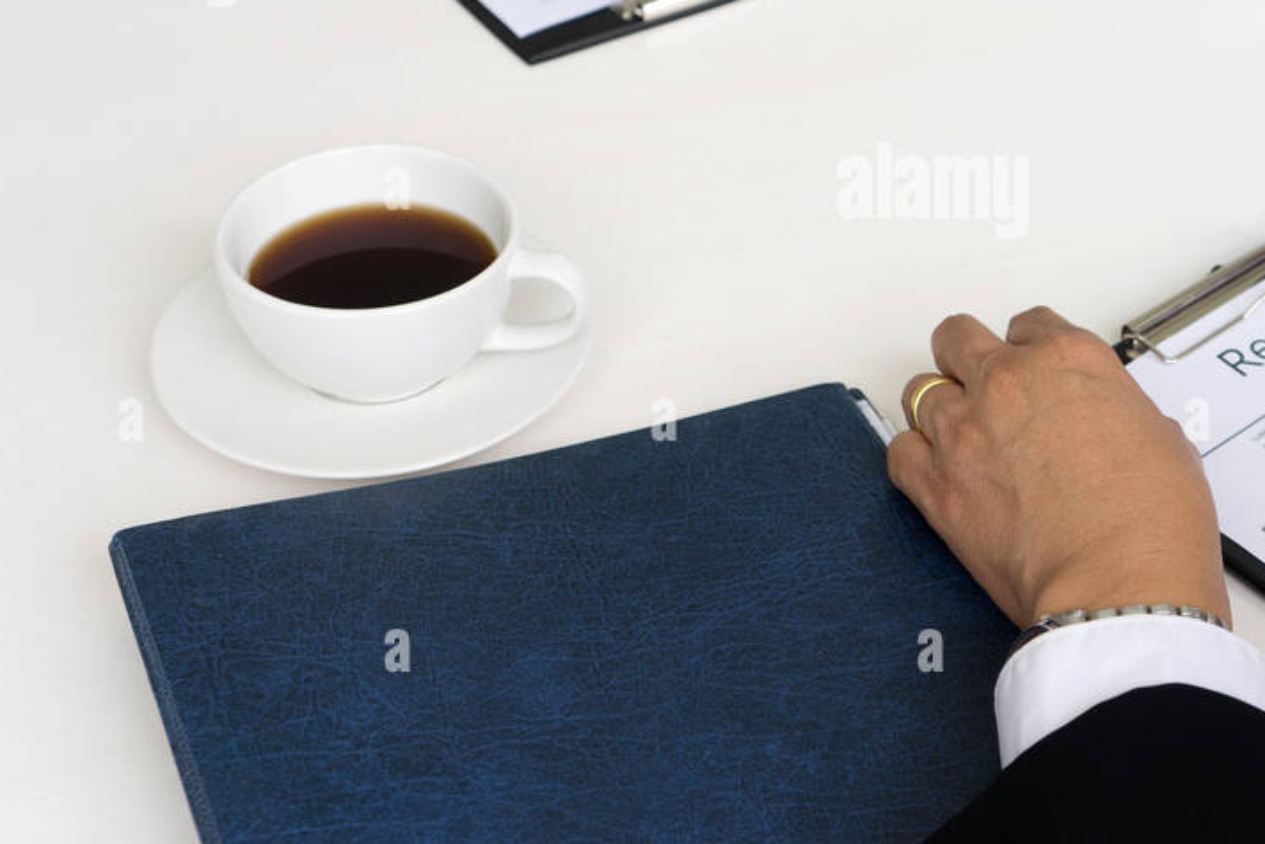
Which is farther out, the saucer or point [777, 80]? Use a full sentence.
Of the two, the saucer and point [777, 80], the farther is point [777, 80].
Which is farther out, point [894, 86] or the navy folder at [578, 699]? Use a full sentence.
Of the two, point [894, 86] and the navy folder at [578, 699], the farther is point [894, 86].
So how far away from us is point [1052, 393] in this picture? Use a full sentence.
Measured from the camera, point [1052, 393] is 31.2 in away.
